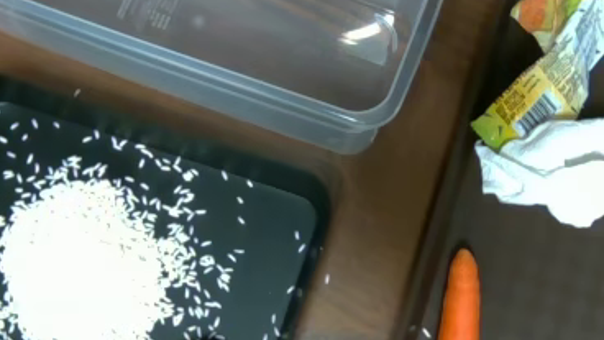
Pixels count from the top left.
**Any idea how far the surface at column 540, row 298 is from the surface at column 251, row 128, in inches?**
8.7

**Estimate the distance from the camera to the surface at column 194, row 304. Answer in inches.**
13.5

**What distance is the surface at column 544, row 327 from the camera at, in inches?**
12.9

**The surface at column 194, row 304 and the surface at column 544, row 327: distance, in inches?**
8.8

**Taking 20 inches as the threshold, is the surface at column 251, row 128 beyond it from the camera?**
no

